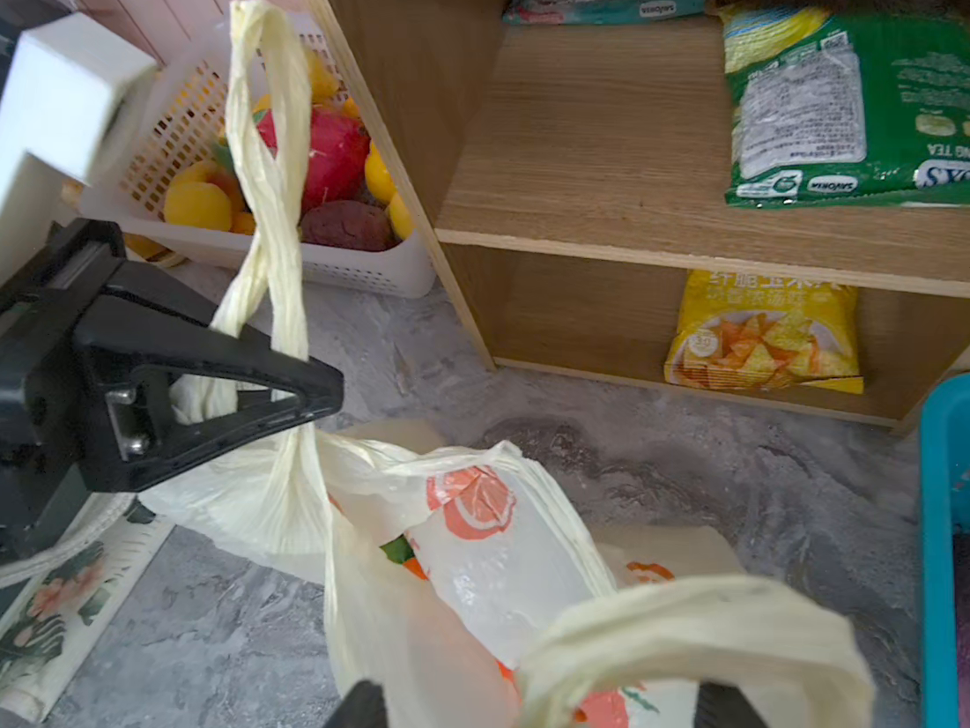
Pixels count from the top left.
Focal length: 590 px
If grasping right here misses the yellow chips packet seen at (763, 332), should the retry be further to the right or left in the camera view?
(1) left (2) right

(2) right

After the wrist spins the camera 180 degrees about its viewing axis, where does the green snack packet seen at (857, 103) appear, right or left?
(1) left (2) right

(1) left

To put the yellow chips packet seen at (763, 332) dead centre, is aiming the camera a bit more to the left the correct fix?
(1) no (2) yes

(1) no

